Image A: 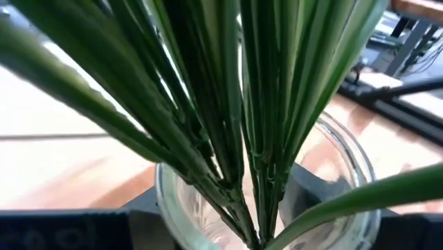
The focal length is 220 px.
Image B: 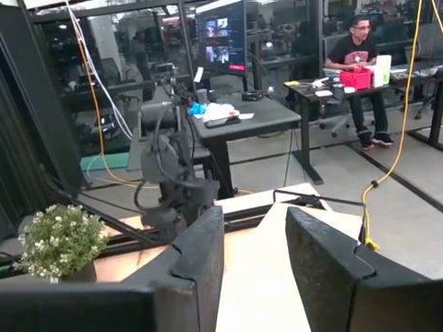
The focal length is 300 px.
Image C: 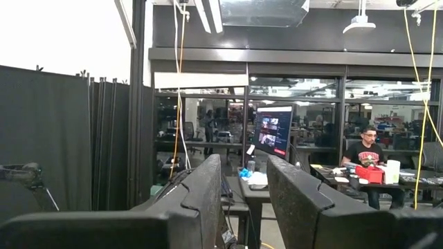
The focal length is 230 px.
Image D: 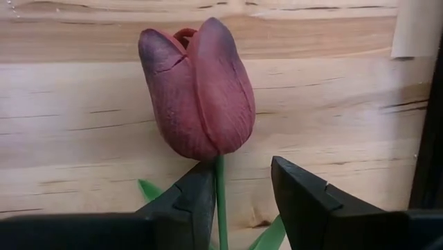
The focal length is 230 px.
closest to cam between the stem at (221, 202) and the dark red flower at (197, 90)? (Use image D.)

the dark red flower

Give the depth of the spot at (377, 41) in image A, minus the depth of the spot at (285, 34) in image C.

-59.3 inches

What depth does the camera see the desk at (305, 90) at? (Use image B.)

103.8 inches

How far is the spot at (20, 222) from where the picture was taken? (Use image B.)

111.2 inches

